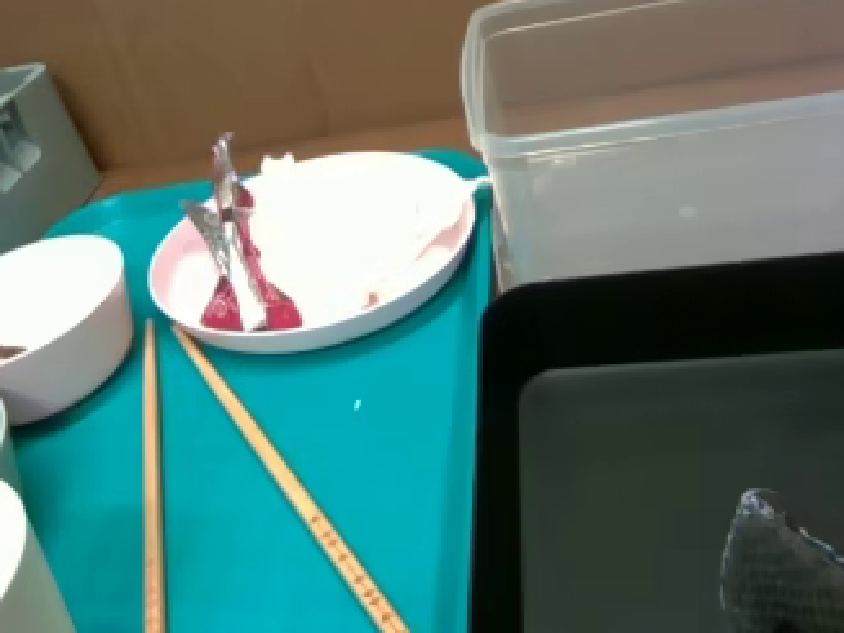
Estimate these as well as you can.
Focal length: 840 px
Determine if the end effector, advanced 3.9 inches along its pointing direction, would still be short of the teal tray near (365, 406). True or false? true
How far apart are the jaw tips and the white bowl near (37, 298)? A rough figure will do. roughly 16 inches
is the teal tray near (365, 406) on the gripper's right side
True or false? true
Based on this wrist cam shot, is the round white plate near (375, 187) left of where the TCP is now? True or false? false
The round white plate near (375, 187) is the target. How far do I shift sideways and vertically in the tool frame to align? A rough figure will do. right by 1 inch, then down by 5 inches
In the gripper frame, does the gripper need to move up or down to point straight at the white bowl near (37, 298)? down
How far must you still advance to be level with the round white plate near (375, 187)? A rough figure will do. roughly 16 inches
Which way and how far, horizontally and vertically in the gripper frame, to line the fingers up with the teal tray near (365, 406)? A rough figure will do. right by 1 inch, down by 6 inches
